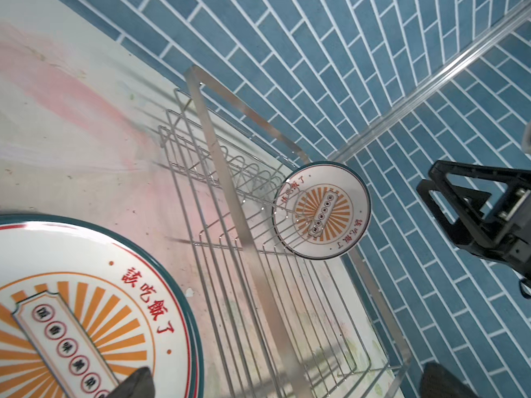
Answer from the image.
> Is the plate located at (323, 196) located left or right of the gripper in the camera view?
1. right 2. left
1.
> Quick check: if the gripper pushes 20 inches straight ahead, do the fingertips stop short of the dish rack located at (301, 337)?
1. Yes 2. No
2.
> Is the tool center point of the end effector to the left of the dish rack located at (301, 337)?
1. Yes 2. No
1.
